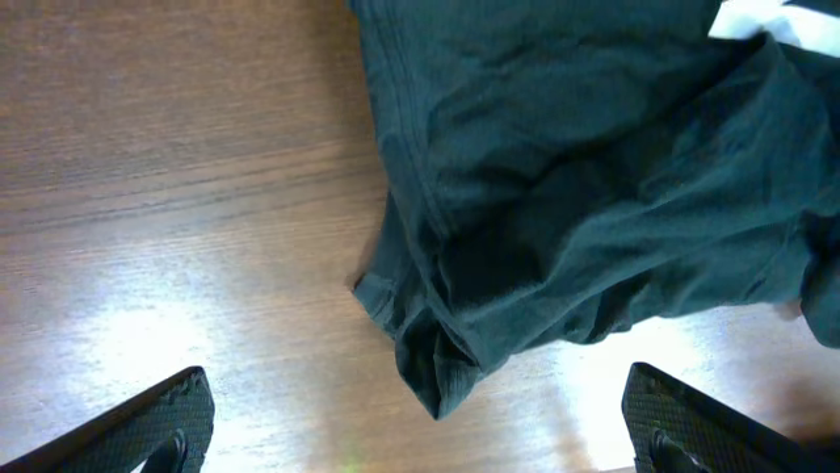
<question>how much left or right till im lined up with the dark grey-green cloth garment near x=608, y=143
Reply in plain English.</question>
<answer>Close to 8.7 centimetres right.</answer>
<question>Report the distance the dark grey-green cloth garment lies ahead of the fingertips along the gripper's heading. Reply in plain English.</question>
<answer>Approx. 12.4 centimetres.</answer>
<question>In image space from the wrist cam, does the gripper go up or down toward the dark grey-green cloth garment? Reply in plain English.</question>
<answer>The answer is up.</answer>
